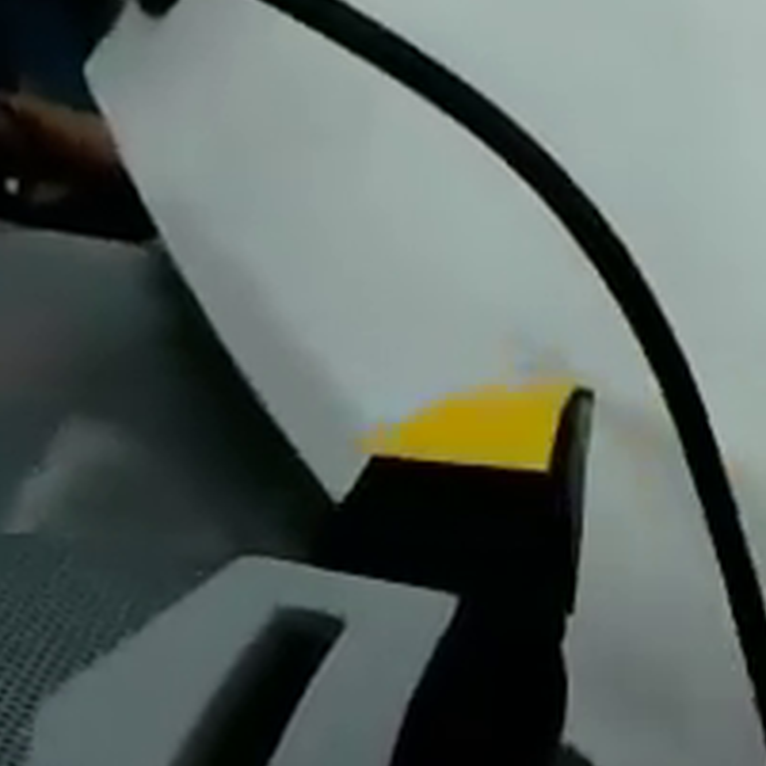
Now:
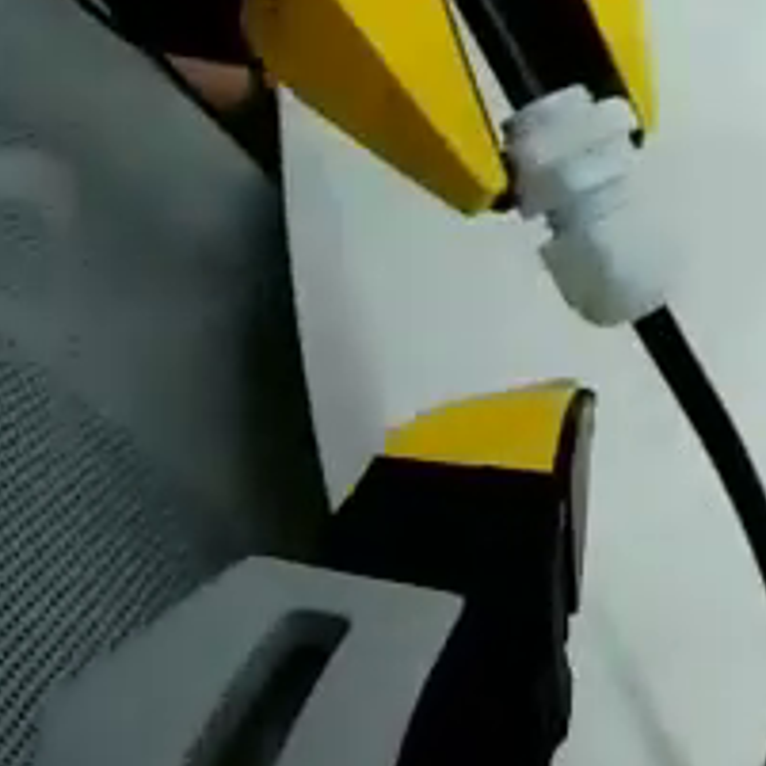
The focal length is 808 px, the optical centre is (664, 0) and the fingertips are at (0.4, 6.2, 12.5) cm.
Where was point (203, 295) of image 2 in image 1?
[144, 367]
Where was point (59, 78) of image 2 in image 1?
out of view
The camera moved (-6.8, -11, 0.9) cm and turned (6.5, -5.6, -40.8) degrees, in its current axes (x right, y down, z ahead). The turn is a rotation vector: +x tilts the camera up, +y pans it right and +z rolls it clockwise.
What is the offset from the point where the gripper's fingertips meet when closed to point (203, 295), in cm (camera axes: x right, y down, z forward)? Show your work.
Same point in image 1: (144, 367)
Lens distortion: too large to triangulate
Depth ≈ 27.0 cm
Right of the camera ≈ -18.4 cm
Down from the camera ≈ 11.8 cm
From the fingertips = (right, down, depth) - fingertips = (-18.4, 11.8, 27.0) - (0.4, 6.2, 12.5) = (-18.8, 5.6, 14.5) cm
Between the fingers? no
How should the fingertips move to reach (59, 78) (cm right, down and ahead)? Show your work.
Same point in image 1: out of view, so can't triangulate
Depth ≈ 24.5 cm
Right of the camera ≈ -23.2 cm
Down from the camera ≈ 3.0 cm
From the fingertips = (right, down, depth) - fingertips = (-23.2, 3.0, 24.5) - (0.4, 6.2, 12.5) = (-23.6, -3.2, 12.0) cm
Between the fingers? no
